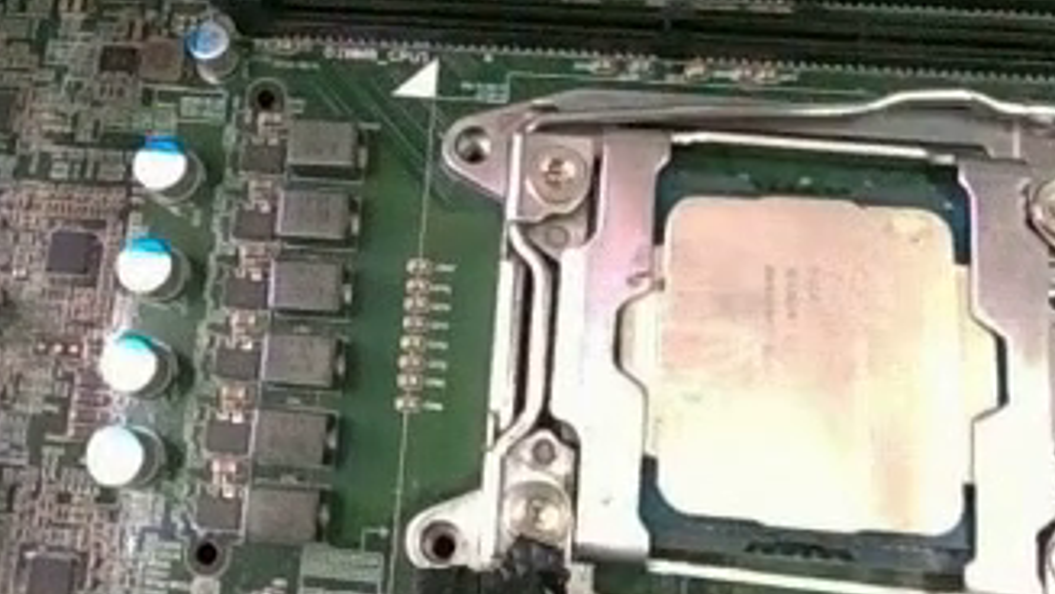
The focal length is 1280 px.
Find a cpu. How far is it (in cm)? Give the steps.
Location: (801, 366)
Endpoints: (808, 198), (808, 531)
Size in pixels = 531 - 198 = 333 px
True size ≈ 4.4 cm
Distance = focal length · true size / size in pixels = 1280 · 4.4 / 333 = 16.9 cm
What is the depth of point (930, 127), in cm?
18.1
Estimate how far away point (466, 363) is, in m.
0.181
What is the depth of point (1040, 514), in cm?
16.2
